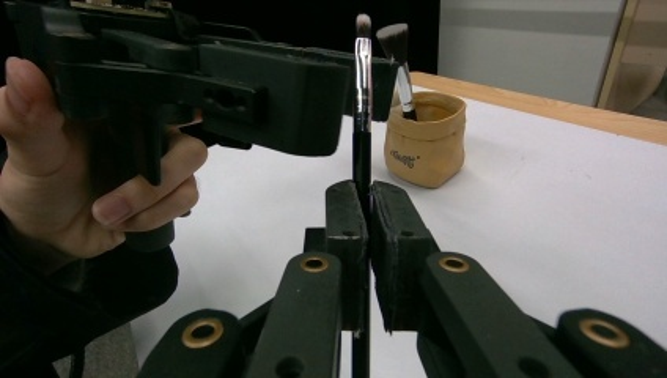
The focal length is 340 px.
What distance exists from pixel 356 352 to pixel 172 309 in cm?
25.3

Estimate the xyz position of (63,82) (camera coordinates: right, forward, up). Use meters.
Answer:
(-0.073, 0.092, 0.029)

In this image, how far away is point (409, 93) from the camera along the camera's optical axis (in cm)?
31.4

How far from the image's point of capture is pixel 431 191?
0.35m

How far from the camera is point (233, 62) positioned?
0.09m

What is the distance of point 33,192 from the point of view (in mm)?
158

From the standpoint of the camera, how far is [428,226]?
1.027 ft

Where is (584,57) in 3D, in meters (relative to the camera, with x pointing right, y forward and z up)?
(0.918, 1.236, 0.479)

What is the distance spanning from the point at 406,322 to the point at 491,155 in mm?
356

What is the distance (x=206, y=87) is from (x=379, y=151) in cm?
35.5

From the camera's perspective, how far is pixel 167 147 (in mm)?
167

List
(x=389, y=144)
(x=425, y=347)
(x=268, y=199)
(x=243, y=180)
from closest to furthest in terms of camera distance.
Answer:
(x=425, y=347)
(x=389, y=144)
(x=268, y=199)
(x=243, y=180)

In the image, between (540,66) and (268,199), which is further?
(540,66)

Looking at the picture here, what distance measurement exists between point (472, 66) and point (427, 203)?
1.45 meters

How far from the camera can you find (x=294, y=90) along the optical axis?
8.4 centimetres

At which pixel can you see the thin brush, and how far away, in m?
(362,118), 0.088 m

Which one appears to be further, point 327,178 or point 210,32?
point 327,178

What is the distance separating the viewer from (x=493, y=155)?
38.5cm
